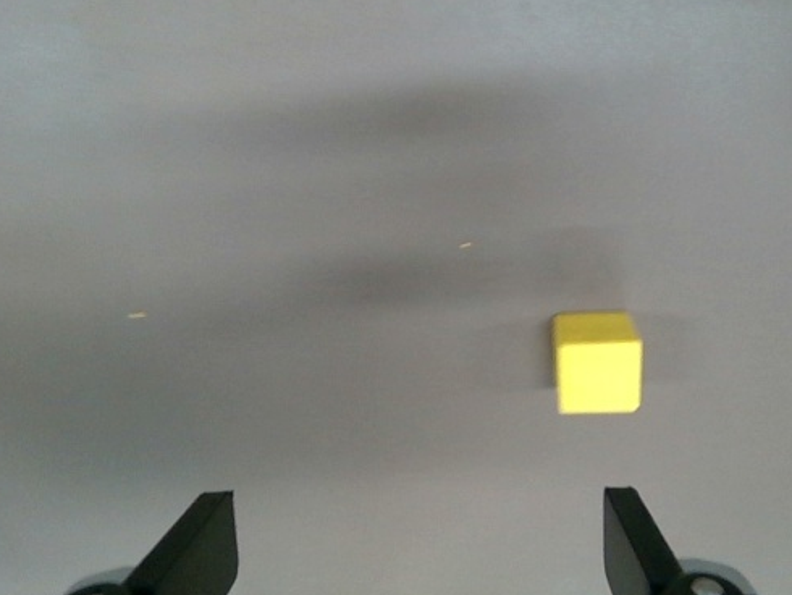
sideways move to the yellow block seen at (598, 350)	3.9 inches to the right
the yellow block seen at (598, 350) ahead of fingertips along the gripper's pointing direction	8.8 inches
